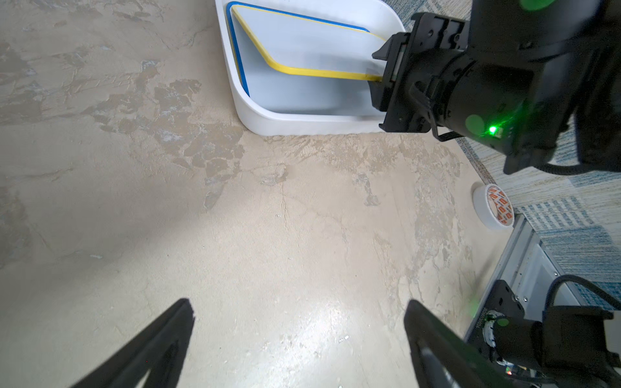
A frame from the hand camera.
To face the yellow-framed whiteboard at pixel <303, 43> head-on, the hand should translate 0 inches to the right and 5 inches up.
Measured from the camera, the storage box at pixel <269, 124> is 11 inches away.
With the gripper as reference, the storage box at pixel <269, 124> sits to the left.
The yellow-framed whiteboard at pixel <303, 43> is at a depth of 13 inches.
